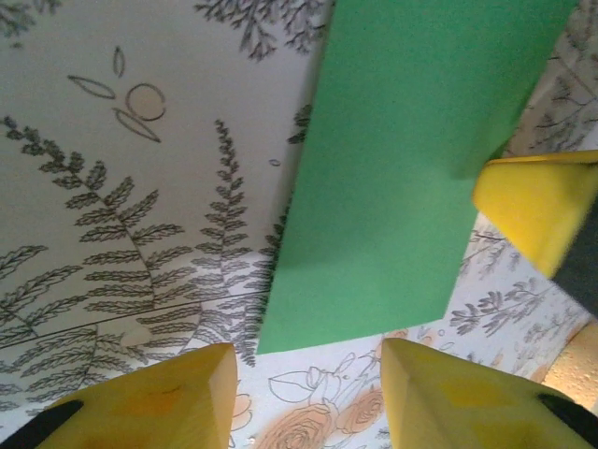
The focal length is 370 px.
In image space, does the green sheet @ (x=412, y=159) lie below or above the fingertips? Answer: The green sheet @ (x=412, y=159) appears above the fingertips in the frame.
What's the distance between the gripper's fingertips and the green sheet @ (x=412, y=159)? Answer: The green sheet @ (x=412, y=159) is 7.1 centimetres away.
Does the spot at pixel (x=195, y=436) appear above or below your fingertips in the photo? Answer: The spot at pixel (x=195, y=436) appears below the fingertips in the photo.
